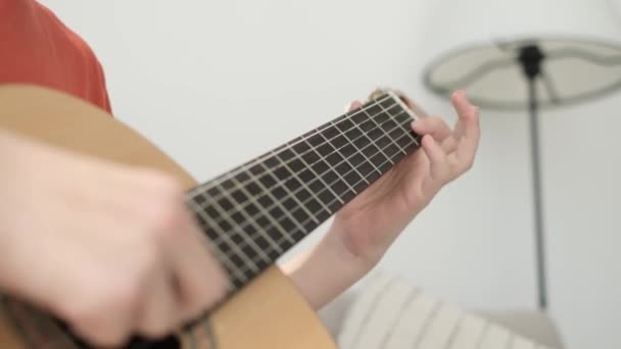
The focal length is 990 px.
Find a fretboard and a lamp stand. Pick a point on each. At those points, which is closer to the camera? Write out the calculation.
Fretboard: at (298, 185), depth ≈ 129.3 cm
Lamp stand: at (532, 73), depth ≈ 244.4 cm
Comparison: 129.3 < 244.4
Closer to the camera: fretboard
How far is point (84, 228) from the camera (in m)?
0.918
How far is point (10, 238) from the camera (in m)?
0.921
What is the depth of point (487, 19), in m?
2.203
